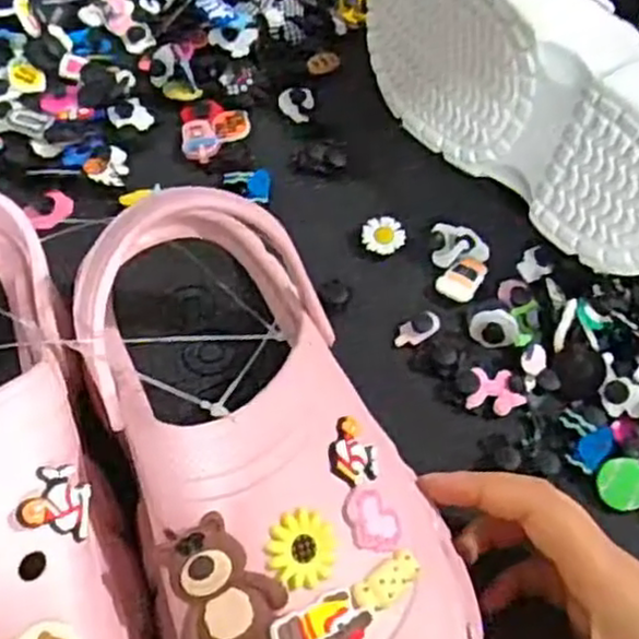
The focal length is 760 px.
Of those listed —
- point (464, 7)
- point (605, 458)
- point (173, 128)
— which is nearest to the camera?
point (605, 458)

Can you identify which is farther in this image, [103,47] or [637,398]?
[103,47]

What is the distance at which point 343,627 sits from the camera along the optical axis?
0.241 metres

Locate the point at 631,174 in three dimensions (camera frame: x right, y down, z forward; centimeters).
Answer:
(15.0, -7.0, 35.9)

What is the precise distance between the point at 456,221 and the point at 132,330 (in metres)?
0.204

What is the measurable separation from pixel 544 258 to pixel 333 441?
22.1cm

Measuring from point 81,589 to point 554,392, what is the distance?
0.780ft

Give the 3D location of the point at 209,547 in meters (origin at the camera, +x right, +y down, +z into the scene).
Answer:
(-0.034, 0.070, 0.236)

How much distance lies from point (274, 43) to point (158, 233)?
0.704ft

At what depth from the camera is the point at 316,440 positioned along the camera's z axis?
26.3cm

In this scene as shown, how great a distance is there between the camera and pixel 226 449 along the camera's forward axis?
0.785ft

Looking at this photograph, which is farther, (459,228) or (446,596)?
(459,228)

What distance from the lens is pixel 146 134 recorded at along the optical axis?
0.461 meters

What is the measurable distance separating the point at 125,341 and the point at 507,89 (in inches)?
9.37

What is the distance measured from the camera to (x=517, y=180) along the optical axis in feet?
1.370

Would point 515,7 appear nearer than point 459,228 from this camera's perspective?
Yes

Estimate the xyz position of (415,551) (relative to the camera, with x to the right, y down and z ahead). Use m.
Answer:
(0.033, 0.080, 0.265)

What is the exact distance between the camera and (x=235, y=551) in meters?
0.237

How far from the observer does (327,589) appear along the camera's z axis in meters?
0.244

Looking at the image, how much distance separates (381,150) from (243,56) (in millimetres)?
118

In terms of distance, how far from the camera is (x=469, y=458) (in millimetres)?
365

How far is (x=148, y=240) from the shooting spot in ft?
1.141

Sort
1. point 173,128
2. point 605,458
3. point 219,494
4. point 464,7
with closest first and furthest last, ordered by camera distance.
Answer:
point 219,494
point 605,458
point 464,7
point 173,128
